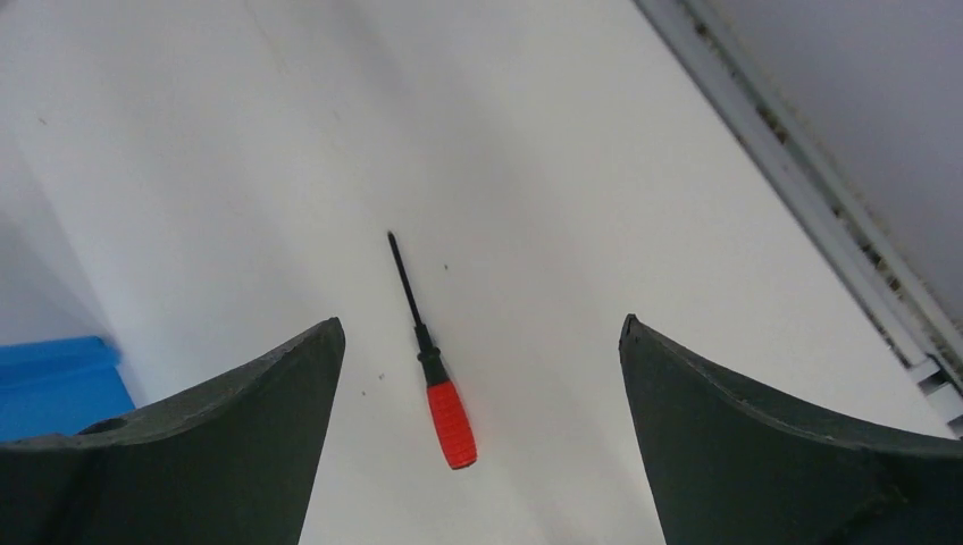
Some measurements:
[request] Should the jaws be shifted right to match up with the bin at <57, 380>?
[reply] nope
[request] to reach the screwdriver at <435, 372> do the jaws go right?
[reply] nope
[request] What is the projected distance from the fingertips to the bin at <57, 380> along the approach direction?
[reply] 71 millimetres
